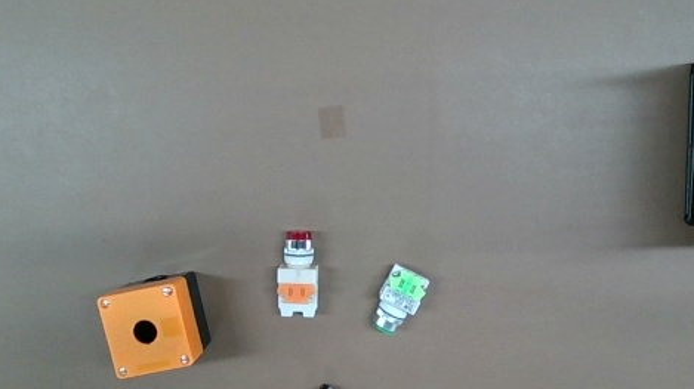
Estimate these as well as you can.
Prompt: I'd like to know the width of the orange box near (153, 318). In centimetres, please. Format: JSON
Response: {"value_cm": 8.9}

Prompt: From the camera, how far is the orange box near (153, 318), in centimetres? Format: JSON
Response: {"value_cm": 51.0}

